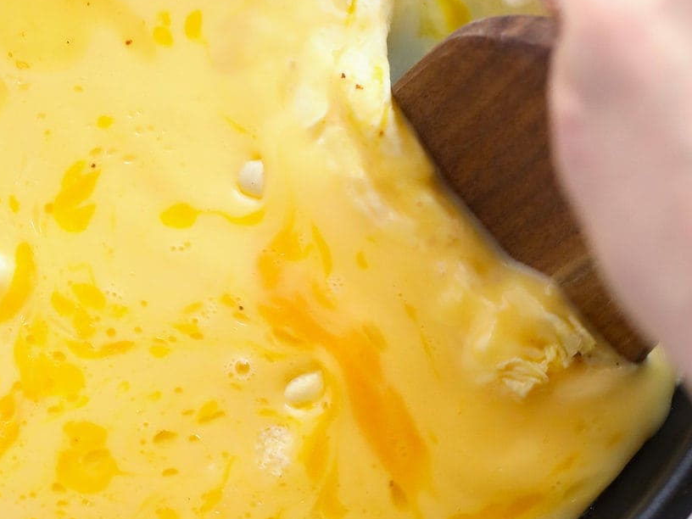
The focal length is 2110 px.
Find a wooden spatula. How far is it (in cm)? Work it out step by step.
Location: (510, 154)
Opposite edges: (451, 36), (628, 359)
Apparent size = sqrt((628 - 451)^2 + (359 - 36)^2) = 368 px
Actual size: about 7.5 cm
Depth = focal length * actual size / apparent size = 2110 * 7.5 / 368 = 43.0 cm
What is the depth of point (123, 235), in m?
0.454
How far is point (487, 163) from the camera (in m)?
0.433
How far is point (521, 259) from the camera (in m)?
0.445
